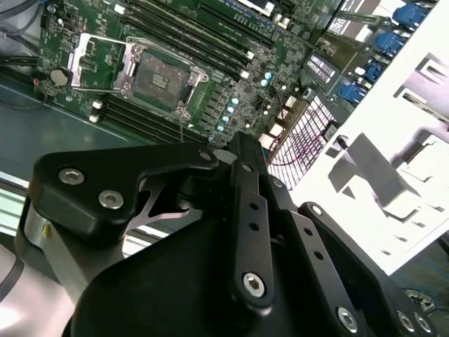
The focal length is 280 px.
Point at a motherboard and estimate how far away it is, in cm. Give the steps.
Position in the image: (158, 70)
Endpoints: (41, 73), (299, 73)
Apparent size = 299 - 41 = 258 px
True size ≈ 31.4 cm
Depth = focal length × true size / apparent size = 280 × 31.4 / 258 = 34.1 cm
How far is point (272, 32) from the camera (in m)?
0.306
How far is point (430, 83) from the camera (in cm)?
34.1
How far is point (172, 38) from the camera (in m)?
0.311
